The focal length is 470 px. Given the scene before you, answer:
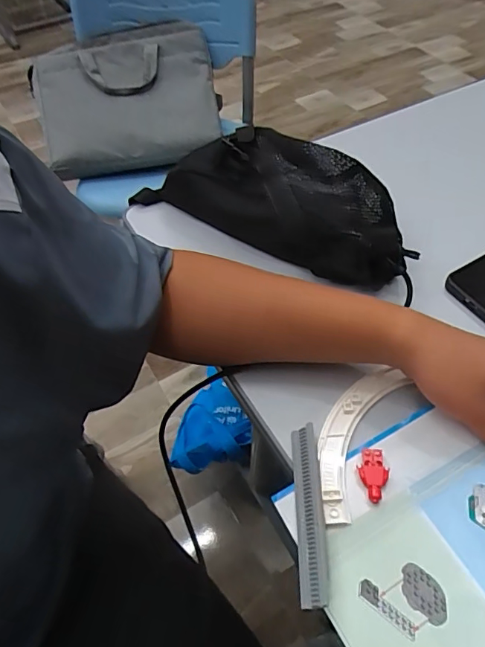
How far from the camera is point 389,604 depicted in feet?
1.023

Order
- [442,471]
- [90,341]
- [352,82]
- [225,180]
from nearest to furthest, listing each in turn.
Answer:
[90,341] < [442,471] < [225,180] < [352,82]

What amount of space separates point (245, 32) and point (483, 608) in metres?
1.040

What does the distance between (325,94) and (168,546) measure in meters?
1.756

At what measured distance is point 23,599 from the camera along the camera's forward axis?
0.328 m

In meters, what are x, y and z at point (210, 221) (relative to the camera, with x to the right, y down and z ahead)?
(-0.037, -0.116, 0.530)

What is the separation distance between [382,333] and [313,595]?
188 mm

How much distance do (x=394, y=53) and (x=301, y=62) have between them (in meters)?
0.411

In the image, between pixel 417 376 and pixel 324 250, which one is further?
pixel 324 250

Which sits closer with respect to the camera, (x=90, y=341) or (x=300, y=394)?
(x=90, y=341)

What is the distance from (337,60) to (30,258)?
2.116 m

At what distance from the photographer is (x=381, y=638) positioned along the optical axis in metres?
0.301

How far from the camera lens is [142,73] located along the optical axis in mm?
979

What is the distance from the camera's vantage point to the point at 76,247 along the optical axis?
0.287 metres

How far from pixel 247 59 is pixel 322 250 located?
0.766 meters

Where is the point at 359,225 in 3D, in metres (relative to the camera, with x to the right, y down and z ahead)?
(0.111, -0.093, 0.442)

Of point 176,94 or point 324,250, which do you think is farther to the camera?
point 176,94

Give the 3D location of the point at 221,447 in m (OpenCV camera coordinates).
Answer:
(-0.037, 0.214, 0.804)

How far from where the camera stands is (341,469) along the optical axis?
36.4 centimetres

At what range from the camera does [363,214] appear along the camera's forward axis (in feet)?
1.504

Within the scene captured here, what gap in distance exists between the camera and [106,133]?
3.203ft

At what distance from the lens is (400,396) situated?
1.319ft

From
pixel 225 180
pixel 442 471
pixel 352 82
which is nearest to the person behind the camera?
pixel 442 471
